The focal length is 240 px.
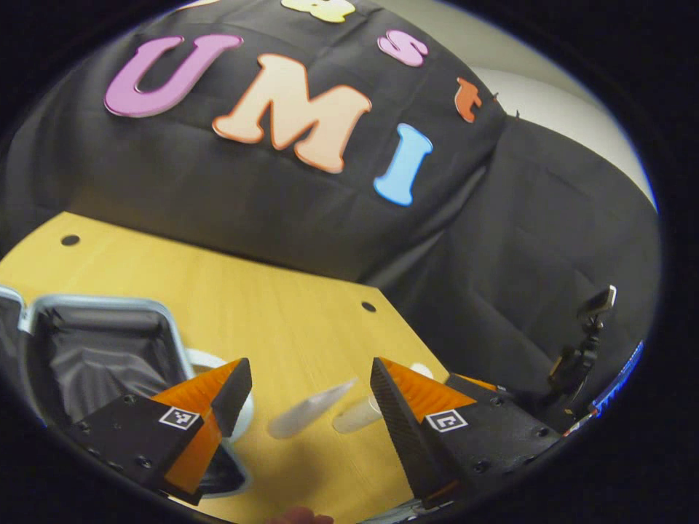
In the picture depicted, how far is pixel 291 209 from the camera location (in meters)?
0.571

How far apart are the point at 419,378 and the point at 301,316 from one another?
1.366 feet

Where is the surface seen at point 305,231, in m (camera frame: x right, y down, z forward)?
(-0.120, -0.095, 0.626)

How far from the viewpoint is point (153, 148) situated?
317 mm

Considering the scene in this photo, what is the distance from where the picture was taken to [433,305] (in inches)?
31.47

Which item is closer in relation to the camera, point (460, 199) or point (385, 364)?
point (385, 364)

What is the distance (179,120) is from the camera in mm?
310

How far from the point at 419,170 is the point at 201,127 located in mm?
633

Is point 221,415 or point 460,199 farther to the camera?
point 460,199

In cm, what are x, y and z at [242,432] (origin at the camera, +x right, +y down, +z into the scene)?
(-11.8, 23.4, 18.4)

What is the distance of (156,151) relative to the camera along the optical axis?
325 millimetres

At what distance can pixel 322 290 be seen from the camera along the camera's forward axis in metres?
0.664

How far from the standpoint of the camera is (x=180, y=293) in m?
0.352

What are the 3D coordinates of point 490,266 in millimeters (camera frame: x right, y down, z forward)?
(527, 13, 753)

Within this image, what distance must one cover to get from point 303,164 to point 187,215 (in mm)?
321

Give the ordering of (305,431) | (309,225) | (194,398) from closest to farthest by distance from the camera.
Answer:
(194,398) < (305,431) < (309,225)

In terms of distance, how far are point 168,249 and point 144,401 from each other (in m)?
0.540

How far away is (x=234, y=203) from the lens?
495mm

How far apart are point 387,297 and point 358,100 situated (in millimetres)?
758

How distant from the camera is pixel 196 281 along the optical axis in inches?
16.20

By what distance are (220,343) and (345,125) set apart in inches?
24.14

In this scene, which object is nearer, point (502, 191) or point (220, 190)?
point (220, 190)

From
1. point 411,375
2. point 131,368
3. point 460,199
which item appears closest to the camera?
point 411,375
